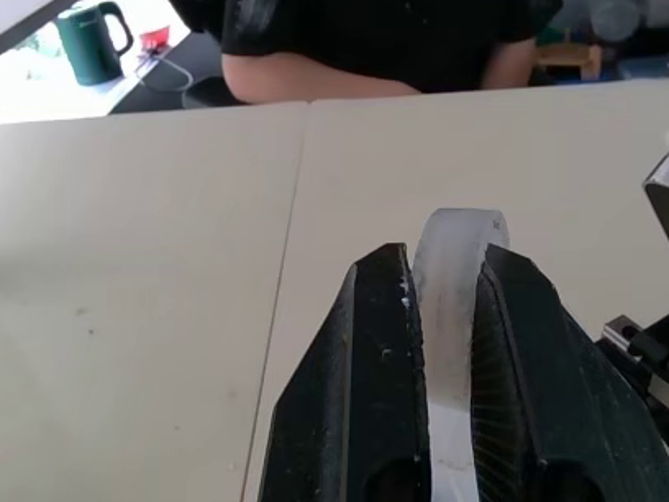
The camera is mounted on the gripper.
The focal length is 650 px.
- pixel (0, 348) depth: 41.3 cm.
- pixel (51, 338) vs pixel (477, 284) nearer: Pixel (477, 284).
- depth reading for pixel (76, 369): 39.3 cm.
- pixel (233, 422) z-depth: 35.2 cm.
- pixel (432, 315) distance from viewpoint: 9.2 cm.
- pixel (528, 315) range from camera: 7.5 cm.
